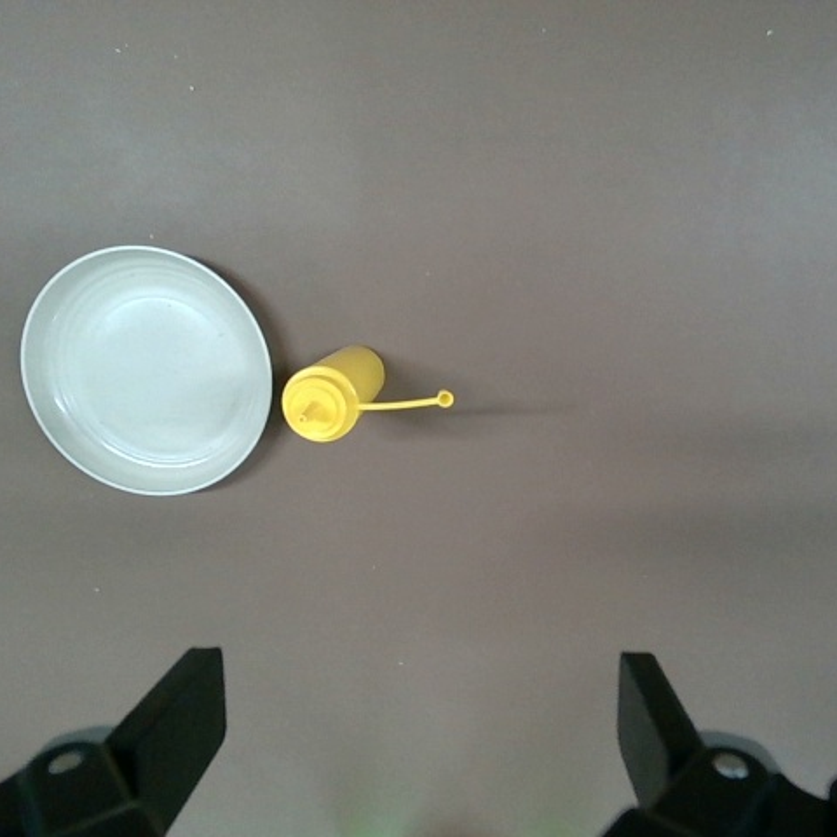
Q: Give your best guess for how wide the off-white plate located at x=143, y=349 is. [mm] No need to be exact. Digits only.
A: 195
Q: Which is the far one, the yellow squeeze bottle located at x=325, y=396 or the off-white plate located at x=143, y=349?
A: off-white plate
